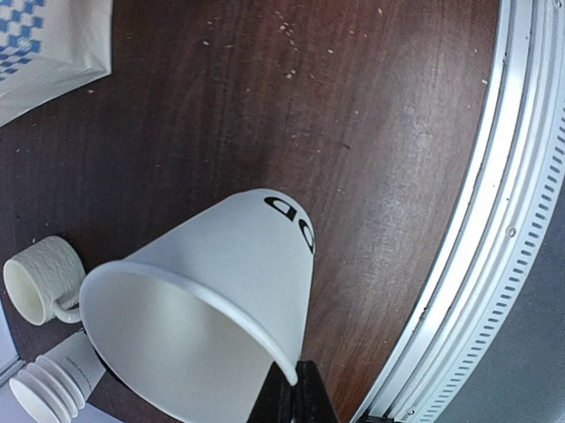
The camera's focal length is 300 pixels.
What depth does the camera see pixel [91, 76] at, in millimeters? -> 248 millimeters
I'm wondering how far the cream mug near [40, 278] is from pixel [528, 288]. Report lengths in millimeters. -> 574 millimeters
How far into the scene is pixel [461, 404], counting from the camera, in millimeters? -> 323 millimeters
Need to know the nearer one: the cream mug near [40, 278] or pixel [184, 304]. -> pixel [184, 304]
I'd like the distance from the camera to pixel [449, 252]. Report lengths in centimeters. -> 27.2 centimeters
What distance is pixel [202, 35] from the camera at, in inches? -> 9.5 inches
